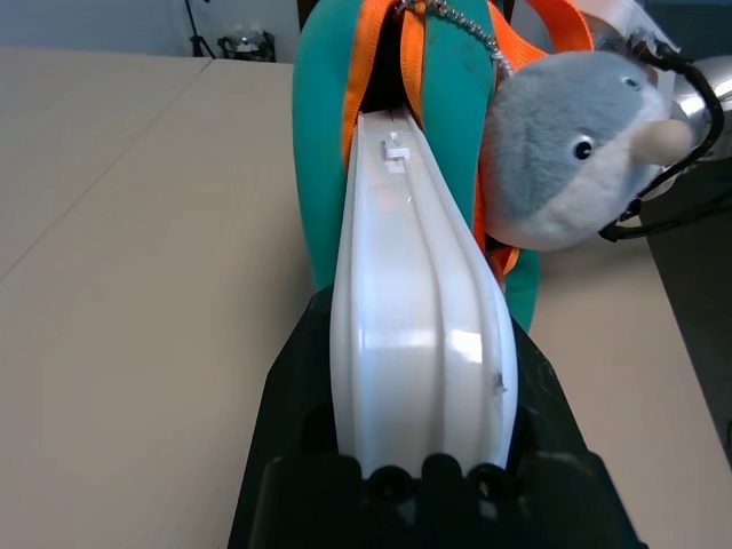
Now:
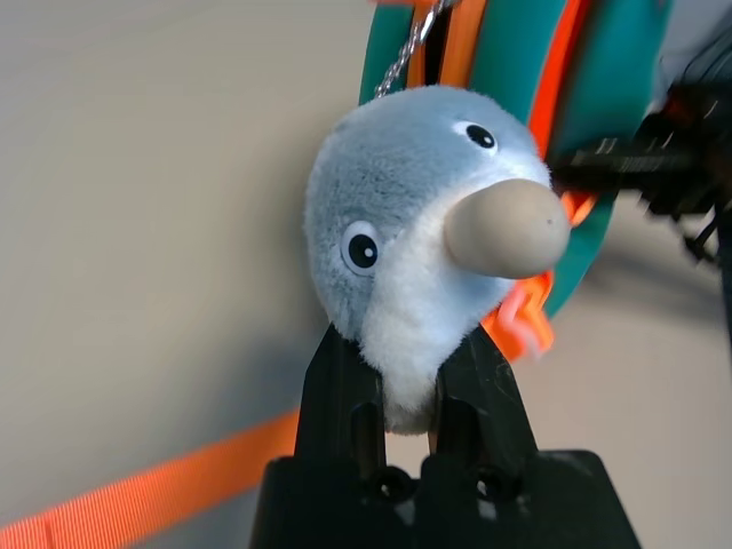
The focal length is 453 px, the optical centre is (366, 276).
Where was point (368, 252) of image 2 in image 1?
moved
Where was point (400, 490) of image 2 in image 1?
on the gripper
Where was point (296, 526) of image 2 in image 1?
on the gripper
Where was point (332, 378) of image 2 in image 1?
on the gripper
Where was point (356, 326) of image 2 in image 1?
moved
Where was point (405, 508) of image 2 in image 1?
on the gripper
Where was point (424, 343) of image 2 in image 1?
moved
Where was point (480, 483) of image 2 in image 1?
on the gripper
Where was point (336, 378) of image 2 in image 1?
on the gripper
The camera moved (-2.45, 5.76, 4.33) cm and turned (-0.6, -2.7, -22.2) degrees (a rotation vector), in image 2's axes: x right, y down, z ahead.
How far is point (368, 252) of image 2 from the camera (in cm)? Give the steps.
Match in image 1: it moved, so can't triangulate
Estimated depth ≈ 9.0 cm
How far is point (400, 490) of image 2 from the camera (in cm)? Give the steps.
Match in image 1: it moves with the camera, so can't triangulate
Estimated depth ≈ 6.2 cm
